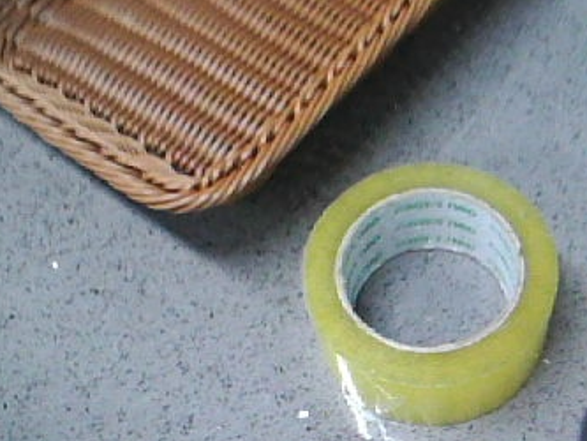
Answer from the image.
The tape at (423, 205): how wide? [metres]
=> 0.107m
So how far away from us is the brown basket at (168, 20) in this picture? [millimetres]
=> 503mm
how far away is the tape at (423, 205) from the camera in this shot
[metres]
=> 0.402m
